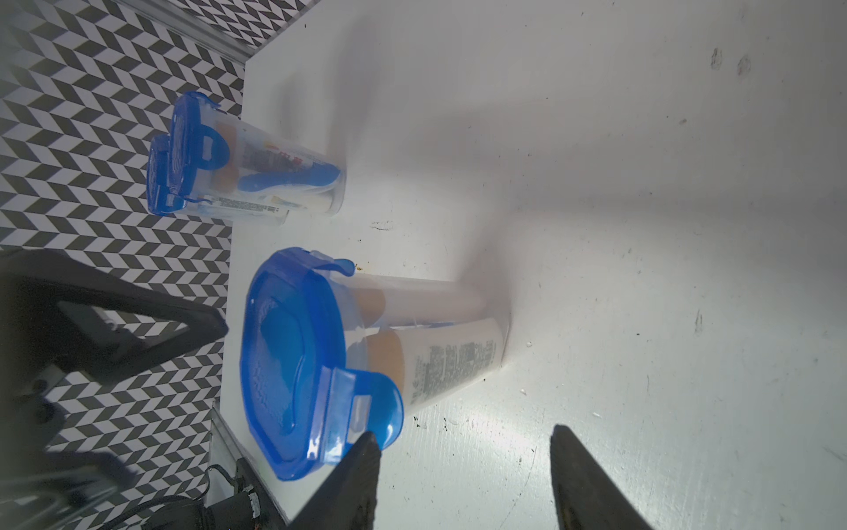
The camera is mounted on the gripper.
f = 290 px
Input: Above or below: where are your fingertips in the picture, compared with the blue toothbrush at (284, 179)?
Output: Below
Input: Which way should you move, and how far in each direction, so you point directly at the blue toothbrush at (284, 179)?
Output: Left 171 millimetres, up 37 millimetres
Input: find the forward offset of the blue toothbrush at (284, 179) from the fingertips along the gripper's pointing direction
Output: 252 millimetres
